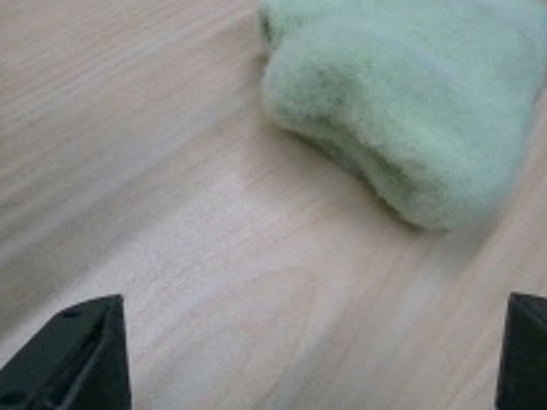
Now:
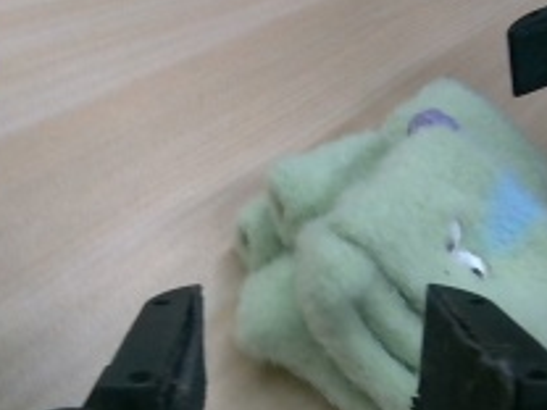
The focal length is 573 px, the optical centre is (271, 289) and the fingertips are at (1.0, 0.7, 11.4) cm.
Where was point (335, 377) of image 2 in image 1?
[356, 151]
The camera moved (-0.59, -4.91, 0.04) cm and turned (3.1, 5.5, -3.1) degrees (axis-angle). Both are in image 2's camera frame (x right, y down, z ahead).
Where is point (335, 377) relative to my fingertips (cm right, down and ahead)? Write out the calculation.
In image 1: (356, 151)
Lens distortion: small
With the camera's turn undone = (356, 151) rotated by (-3.1, -5.5, 3.1) degrees = (306, 188)
Shift in y = 188 - 377 = -189 px
Pixels from centre = 188 - 289 = -101 px
Depth = (focal length * move down - pixels from centre * move ahead) / shift = (573 * (-4.91) - (-101) * 0.04) / (-189) = (-2813.43 - (-4.04)) / (-189) = -2809.39 / (-189) = 14.9 cm
Right of the camera = (x - centre x) * depth / focal length = (335 - 271) * 14.9 / 573 = 1.7 cm
Down from the camera = (y - centre y) * depth / focal length = (377 - 289) * 14.9 / 573 = 2.3 cm
From the fingertips = (right, down, depth) - fingertips = (1.7, 2.3, 14.9) - (1.0, 0.7, 11.4) = (0.7, 1.6, 3.5) cm
Between the fingers? no
